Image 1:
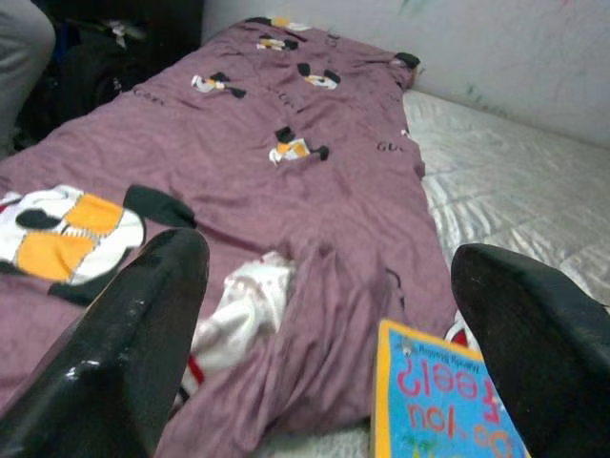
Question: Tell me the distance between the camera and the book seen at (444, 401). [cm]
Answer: 36 centimetres.

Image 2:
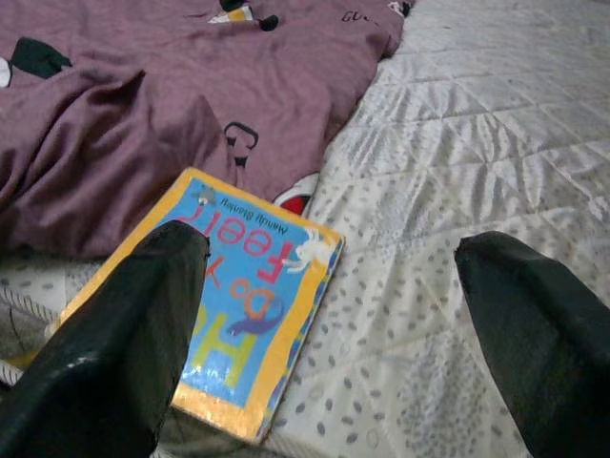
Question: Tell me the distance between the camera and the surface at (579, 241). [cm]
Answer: 43 centimetres.

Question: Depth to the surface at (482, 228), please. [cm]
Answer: 43 centimetres.

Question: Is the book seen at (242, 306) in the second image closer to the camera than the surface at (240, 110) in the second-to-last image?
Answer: Yep.

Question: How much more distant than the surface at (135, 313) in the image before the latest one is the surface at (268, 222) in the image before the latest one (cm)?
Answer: 45 centimetres.

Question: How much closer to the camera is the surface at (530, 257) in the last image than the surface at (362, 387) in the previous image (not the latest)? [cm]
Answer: 26 centimetres.

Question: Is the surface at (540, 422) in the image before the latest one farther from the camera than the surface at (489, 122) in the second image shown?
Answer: Nope.

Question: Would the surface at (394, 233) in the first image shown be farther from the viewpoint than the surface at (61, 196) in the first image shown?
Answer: Yep.

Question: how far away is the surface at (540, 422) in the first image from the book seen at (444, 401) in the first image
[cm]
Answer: 33 centimetres.

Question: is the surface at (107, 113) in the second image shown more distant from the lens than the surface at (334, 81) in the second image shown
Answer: Nope.

